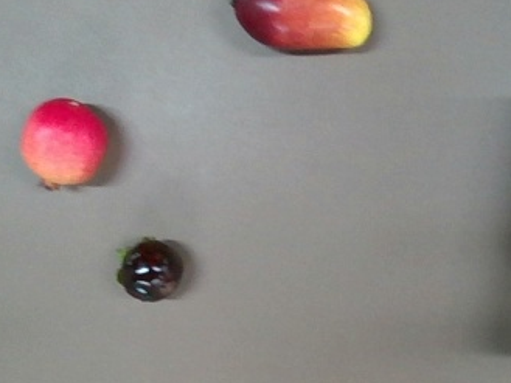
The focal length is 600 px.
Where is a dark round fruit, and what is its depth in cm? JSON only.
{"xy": [151, 269], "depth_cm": 57.2}
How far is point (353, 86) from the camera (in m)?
0.567
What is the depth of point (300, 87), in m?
0.571
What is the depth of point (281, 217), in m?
0.597
